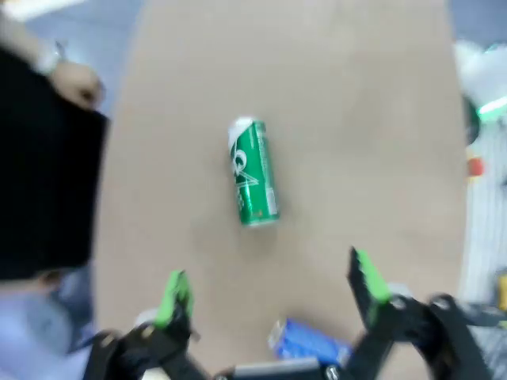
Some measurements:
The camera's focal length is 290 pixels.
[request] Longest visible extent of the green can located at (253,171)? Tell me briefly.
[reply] I'd put the green can located at (253,171) at 13.6 centimeters.
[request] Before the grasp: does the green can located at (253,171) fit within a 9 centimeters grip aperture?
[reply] yes
